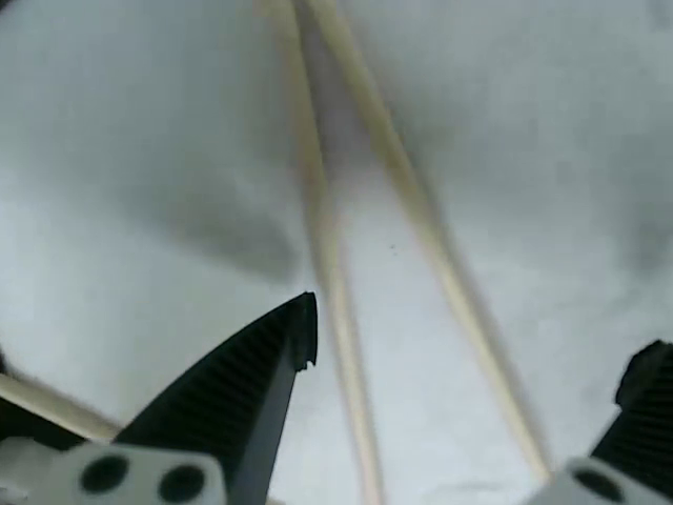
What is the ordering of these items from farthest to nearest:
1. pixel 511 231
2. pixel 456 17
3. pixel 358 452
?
pixel 358 452, pixel 511 231, pixel 456 17

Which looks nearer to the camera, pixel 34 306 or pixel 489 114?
pixel 489 114

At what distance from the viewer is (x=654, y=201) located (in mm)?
114

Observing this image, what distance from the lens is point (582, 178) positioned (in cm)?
11.2

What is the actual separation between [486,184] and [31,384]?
0.491 feet

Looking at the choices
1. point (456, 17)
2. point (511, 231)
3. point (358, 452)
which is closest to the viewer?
point (456, 17)

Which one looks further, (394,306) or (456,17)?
(394,306)

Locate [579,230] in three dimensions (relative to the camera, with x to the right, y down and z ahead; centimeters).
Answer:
(5.8, -0.5, 11.9)

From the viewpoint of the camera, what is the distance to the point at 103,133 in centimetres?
11.0

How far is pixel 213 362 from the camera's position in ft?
0.336

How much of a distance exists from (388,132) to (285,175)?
1.04 inches

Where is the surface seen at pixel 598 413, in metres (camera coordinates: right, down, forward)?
(0.079, 0.050, 0.149)

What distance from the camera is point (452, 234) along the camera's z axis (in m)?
0.120

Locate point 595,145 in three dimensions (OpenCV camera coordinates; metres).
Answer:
(0.057, -0.024, 0.108)

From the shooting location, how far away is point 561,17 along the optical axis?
96 millimetres

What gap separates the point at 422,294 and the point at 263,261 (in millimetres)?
44

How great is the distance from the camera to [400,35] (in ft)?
0.323

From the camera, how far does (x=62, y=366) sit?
145 mm

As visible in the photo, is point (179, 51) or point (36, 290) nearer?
point (179, 51)

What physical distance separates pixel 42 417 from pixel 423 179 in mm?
143

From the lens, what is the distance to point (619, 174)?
4.38 inches

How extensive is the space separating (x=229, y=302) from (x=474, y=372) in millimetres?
75

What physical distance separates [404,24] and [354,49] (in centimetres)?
1.1
